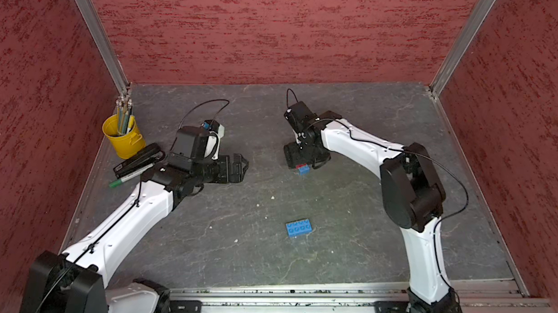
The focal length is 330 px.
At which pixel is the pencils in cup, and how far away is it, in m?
(125, 117), 0.955 m
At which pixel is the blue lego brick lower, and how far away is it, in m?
(301, 226), 0.881 m
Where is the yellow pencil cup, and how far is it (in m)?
(126, 145), 0.982 m
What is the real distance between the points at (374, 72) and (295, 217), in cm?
62.5
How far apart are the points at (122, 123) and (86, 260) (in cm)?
59.2
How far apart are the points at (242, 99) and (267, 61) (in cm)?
16.4
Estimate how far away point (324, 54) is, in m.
1.145
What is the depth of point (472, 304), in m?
0.789
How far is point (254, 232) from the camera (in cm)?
88.6
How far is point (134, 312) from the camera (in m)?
0.582
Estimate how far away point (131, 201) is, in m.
0.532
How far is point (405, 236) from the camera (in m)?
0.616
